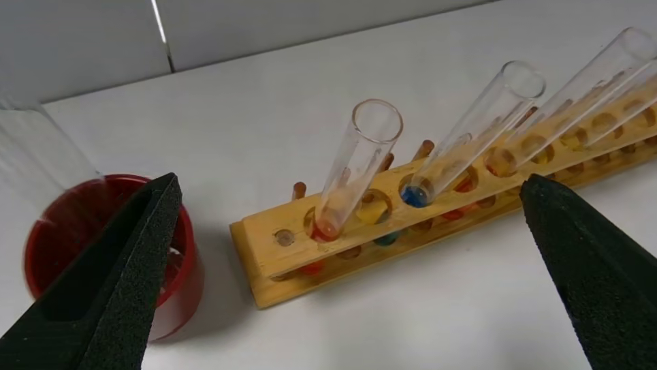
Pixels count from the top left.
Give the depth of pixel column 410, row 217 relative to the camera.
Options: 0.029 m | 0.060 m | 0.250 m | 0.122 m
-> 0.250 m
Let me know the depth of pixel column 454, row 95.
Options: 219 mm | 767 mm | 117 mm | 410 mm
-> 410 mm
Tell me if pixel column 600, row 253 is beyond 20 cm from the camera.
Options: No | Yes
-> No
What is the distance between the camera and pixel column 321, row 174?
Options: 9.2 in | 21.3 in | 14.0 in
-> 14.0 in
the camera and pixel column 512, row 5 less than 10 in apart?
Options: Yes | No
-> No
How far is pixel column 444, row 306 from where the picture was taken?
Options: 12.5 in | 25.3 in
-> 12.5 in
